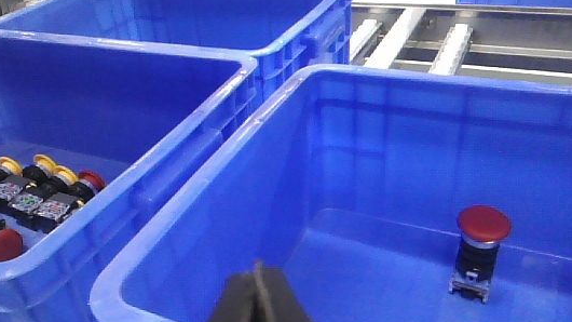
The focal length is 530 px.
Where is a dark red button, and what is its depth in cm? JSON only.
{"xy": [484, 223], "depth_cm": 41.6}
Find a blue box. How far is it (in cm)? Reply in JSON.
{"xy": [285, 7], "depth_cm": 81.9}
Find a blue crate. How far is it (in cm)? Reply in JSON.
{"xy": [342, 187], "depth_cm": 54.5}
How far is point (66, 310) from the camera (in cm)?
33.3
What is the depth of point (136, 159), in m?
0.66
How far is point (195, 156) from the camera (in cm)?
42.1
